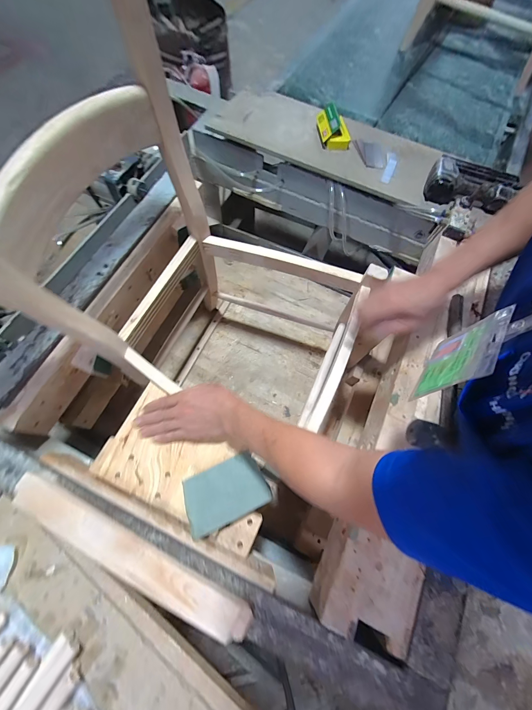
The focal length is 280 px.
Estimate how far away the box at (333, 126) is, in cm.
77.4
